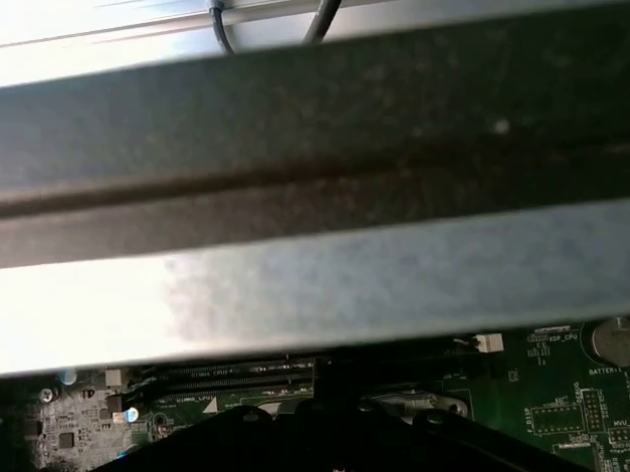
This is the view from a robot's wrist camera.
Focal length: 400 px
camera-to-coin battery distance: 16.0 cm
